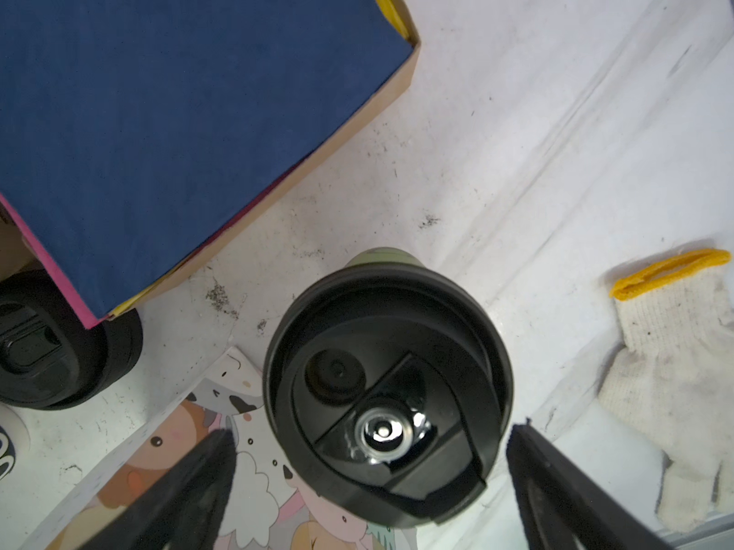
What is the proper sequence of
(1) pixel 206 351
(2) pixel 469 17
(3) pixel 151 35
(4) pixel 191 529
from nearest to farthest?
1. (4) pixel 191 529
2. (3) pixel 151 35
3. (2) pixel 469 17
4. (1) pixel 206 351

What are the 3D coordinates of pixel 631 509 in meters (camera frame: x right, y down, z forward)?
(0.213, 0.177, 0.251)

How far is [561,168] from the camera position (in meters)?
0.190

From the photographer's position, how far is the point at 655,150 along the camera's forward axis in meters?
0.185

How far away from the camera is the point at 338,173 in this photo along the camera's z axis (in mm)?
197

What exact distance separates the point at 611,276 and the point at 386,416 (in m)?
0.200

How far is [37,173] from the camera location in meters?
0.152

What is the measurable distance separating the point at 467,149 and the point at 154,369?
27.3cm

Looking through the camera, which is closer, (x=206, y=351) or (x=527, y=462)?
(x=527, y=462)

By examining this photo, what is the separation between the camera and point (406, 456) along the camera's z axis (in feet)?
0.305

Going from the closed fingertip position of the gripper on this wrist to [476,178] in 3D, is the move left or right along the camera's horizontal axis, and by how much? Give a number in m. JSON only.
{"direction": "right", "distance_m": 0.069}

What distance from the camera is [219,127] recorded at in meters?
0.145

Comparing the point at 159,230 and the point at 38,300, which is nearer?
the point at 159,230

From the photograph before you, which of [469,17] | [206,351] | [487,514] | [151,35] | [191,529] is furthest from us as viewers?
[487,514]

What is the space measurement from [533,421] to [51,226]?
1.063 ft

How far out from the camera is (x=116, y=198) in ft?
0.505

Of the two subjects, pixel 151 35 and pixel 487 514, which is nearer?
pixel 151 35

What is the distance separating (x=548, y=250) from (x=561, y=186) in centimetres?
3.8

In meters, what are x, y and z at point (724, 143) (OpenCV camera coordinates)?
(0.214, -0.073, 0.182)

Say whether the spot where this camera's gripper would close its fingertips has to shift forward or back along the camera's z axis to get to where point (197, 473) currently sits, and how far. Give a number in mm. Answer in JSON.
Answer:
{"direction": "back", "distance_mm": 18}

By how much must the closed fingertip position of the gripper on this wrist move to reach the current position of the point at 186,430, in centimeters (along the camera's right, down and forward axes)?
(-9.5, 2.7, 6.6)

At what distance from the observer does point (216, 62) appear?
0.453 feet

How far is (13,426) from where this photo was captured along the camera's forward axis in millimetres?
257

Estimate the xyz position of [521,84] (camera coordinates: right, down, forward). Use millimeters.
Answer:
(91, -105, 179)

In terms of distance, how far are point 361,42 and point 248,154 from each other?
0.230ft

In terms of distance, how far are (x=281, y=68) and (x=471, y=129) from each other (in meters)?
0.114

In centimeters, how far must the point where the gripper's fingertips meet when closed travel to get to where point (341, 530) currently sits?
13.2
